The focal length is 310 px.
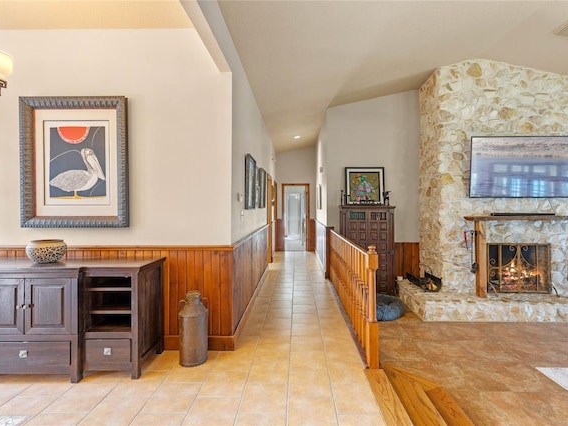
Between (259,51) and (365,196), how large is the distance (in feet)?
9.89

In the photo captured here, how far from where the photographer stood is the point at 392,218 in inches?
198

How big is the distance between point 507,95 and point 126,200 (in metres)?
5.06

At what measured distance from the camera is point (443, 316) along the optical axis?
394cm

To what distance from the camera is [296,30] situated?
303 centimetres

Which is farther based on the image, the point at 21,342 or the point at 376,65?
the point at 376,65

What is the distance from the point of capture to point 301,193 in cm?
1177

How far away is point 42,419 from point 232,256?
1.60 metres

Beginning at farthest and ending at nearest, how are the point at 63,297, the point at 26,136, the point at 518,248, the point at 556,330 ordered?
1. the point at 518,248
2. the point at 556,330
3. the point at 26,136
4. the point at 63,297

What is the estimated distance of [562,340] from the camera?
10.8 ft

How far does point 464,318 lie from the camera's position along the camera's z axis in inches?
154

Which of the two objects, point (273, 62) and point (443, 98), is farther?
point (443, 98)

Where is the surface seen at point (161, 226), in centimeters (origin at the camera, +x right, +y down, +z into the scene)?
(-110, 12, 284)

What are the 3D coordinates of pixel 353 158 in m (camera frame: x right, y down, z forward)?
(1.25, -0.98, 5.49)

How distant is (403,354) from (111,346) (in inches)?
103

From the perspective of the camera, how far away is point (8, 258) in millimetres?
2800

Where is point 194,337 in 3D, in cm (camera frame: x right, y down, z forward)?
(-73, 102, 256)

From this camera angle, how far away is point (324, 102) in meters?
5.22

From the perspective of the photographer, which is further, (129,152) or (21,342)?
(129,152)

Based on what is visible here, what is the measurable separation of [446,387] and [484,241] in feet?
7.69

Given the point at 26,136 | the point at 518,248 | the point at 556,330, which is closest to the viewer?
the point at 26,136

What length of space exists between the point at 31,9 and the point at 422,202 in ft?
17.2

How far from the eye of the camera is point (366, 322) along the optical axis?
2.55 m
